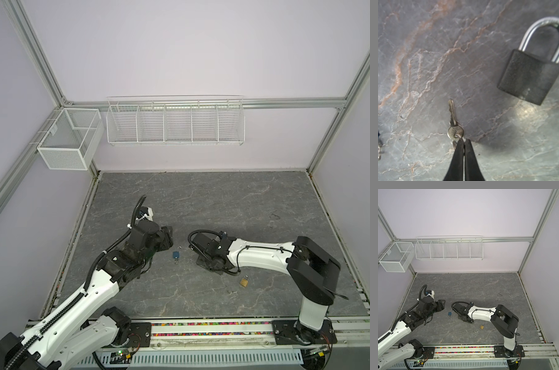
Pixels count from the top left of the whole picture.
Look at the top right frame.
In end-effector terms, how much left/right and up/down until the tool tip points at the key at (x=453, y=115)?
Left: 9 millimeters / up: 18 millimeters
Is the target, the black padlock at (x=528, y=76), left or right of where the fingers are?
Right
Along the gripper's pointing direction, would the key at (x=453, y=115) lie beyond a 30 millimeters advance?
No
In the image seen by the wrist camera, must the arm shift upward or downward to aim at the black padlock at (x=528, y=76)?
Up
